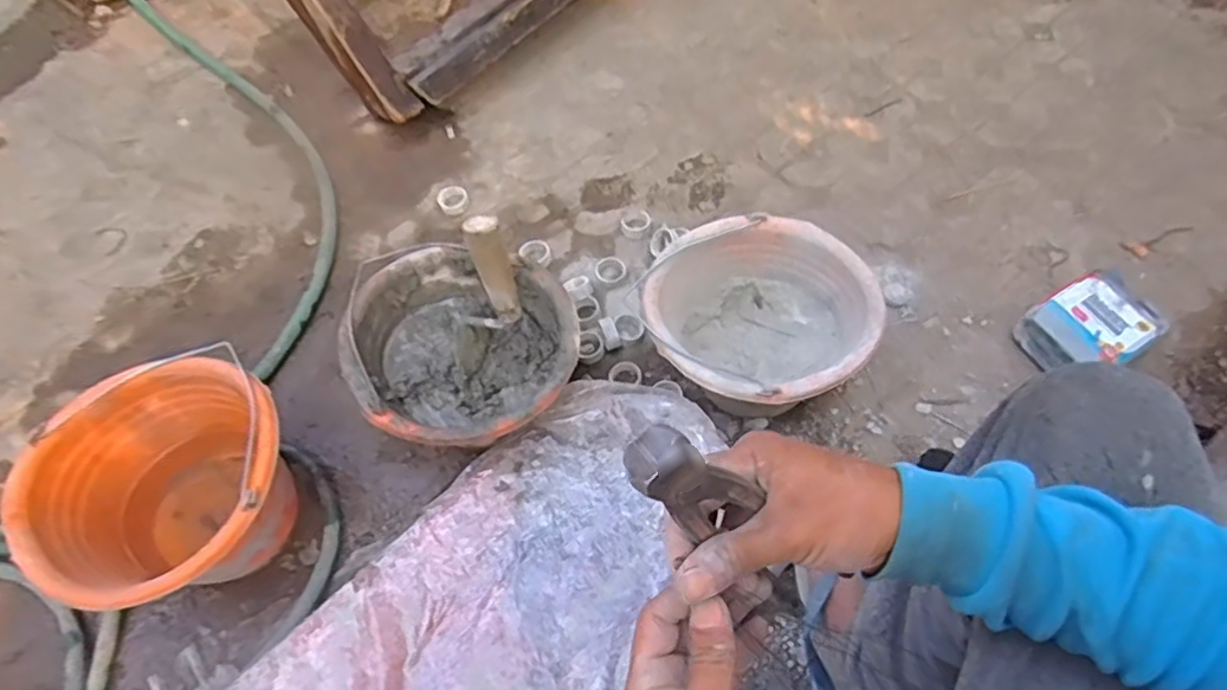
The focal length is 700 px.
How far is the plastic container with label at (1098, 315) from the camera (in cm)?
94.7
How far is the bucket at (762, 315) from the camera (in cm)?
84.9
